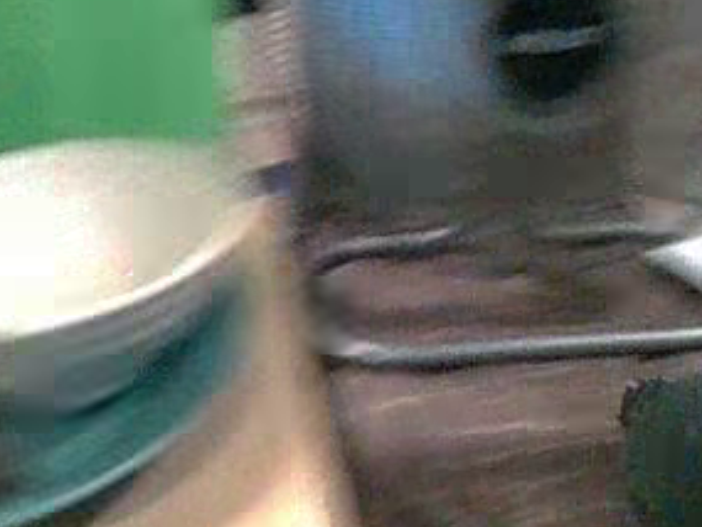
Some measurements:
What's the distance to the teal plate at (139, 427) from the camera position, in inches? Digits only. 12.7
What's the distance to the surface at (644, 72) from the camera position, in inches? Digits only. 36.2
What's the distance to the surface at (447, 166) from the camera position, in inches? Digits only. 35.9
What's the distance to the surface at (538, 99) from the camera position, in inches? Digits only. 35.7
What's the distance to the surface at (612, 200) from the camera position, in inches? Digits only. 37.5
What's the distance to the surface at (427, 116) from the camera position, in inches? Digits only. 35.2
